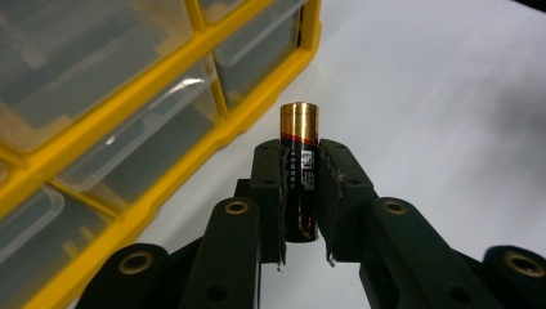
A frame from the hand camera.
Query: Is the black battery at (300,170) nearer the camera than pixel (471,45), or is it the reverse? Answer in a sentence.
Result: The black battery at (300,170) is in front.
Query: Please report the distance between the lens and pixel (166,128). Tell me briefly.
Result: Maybe 204 mm.
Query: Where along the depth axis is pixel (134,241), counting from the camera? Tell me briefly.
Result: Looks like 229 mm.
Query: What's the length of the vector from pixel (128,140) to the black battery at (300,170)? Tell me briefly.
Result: About 123 mm.
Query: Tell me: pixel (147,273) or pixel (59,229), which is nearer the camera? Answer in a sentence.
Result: I'd say pixel (147,273).
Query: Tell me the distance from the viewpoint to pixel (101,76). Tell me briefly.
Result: Somewhere near 142 mm.
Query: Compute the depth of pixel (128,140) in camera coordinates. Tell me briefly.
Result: Estimated at 167 mm.
